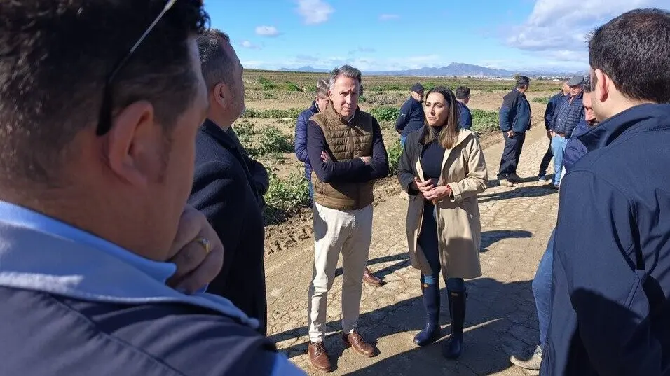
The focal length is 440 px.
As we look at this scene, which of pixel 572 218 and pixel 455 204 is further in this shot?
pixel 455 204

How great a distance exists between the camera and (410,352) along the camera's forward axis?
380cm

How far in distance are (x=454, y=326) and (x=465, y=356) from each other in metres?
0.29

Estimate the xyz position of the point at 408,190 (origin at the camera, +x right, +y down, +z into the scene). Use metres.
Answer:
(0.63, 0.02, 3.77)

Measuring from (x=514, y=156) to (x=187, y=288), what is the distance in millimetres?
9651

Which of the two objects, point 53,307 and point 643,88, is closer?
point 53,307

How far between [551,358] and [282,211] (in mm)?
5696

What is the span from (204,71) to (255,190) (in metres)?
0.65

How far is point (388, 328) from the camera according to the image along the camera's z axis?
4.16m

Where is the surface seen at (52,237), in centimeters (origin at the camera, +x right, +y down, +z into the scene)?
(-39, 7, 61)

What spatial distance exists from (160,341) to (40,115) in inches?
13.9

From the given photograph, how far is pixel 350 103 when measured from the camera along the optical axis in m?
3.54

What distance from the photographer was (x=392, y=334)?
13.3 ft

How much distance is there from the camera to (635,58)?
1.67m

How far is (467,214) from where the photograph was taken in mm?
3648

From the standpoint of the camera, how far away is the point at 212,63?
79.1 inches

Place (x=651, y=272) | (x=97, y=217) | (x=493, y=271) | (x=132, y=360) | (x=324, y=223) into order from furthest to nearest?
(x=493, y=271) → (x=324, y=223) → (x=651, y=272) → (x=97, y=217) → (x=132, y=360)

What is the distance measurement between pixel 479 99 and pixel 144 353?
4362cm

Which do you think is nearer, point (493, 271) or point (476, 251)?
point (476, 251)

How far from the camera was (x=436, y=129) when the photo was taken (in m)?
3.79

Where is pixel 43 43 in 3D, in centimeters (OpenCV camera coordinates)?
(-39, -19, 59)

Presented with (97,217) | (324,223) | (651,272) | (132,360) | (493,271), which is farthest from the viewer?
(493,271)

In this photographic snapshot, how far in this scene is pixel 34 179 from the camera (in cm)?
64
